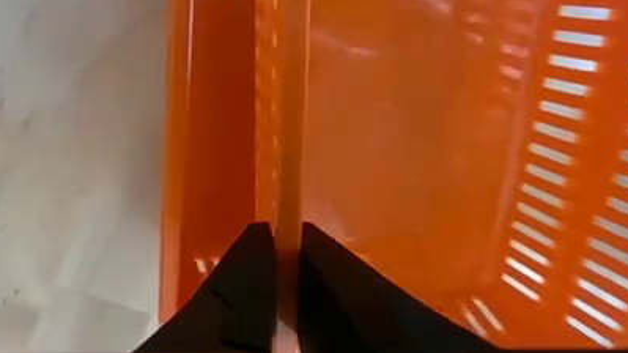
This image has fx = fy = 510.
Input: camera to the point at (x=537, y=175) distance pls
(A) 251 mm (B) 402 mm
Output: (A)
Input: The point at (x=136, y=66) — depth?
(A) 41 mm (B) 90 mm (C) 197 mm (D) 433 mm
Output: (C)
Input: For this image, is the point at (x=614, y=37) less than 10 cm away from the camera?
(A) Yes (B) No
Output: (B)
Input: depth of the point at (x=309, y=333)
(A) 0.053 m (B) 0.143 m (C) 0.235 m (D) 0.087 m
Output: (D)
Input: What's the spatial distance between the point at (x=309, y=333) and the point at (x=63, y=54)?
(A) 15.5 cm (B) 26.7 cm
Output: (A)
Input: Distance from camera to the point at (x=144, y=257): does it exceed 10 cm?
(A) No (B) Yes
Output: (B)
